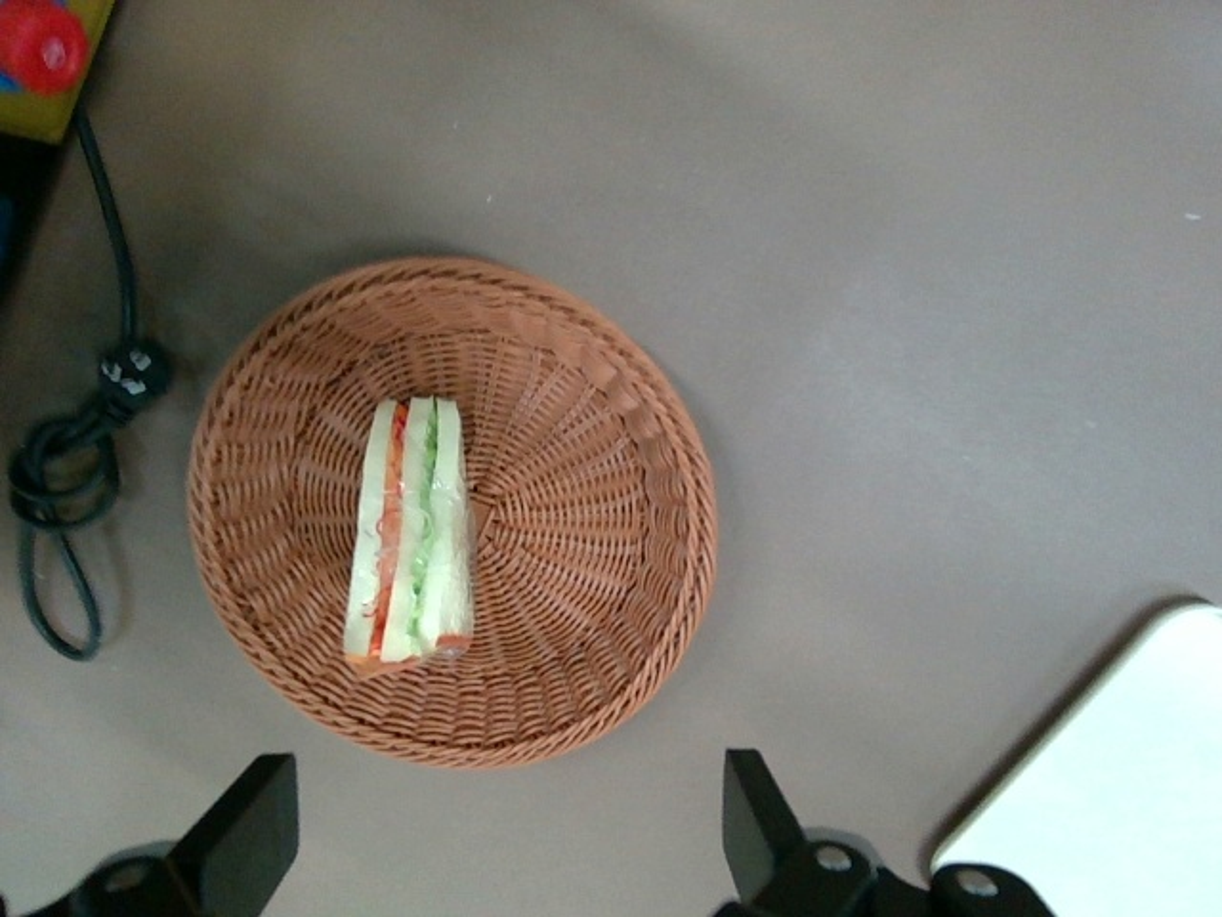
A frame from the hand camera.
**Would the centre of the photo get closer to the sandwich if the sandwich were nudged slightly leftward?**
no

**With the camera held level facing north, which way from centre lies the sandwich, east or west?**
west

